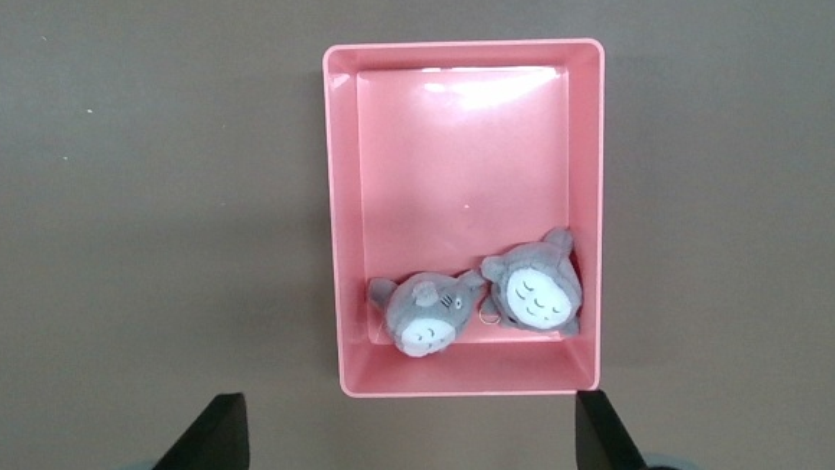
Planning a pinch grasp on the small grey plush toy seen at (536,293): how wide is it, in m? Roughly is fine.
0.08 m
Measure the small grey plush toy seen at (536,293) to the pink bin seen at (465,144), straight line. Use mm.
169 mm
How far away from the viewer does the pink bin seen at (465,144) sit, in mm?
584 mm
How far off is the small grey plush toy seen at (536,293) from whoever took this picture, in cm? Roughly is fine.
53 cm
